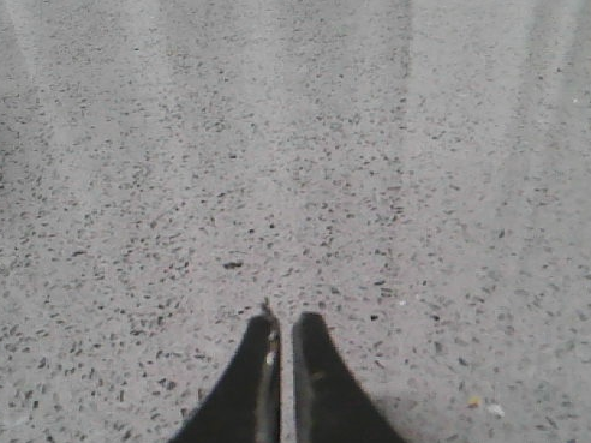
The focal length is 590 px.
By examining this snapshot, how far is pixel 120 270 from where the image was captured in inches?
7.65

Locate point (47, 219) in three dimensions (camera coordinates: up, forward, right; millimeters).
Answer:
(1, 218, -93)

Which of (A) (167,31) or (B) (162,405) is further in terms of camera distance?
(A) (167,31)

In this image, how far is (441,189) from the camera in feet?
0.72

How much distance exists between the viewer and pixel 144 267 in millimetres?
195

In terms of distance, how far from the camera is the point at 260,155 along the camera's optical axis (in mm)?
244

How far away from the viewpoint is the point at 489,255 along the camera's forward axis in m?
0.19

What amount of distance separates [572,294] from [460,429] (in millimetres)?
59

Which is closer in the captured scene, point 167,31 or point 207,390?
point 207,390

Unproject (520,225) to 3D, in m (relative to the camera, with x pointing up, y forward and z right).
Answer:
(-0.001, 0.201, 0.076)

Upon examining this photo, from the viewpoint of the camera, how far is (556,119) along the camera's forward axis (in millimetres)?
252

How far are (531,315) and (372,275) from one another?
0.05 m

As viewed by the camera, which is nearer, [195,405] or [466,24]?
[195,405]

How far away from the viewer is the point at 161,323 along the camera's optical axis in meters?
0.17

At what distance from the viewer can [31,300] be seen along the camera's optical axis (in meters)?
0.18

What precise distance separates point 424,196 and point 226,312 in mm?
87

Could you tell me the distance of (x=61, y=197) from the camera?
22.9cm

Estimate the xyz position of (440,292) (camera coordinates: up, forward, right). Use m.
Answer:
(-0.021, 0.179, 0.043)

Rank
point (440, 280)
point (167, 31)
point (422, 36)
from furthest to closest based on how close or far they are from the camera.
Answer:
point (167, 31) → point (422, 36) → point (440, 280)

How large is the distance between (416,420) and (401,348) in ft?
0.07

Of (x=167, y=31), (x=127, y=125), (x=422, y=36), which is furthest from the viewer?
(x=167, y=31)

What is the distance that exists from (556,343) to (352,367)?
0.06m
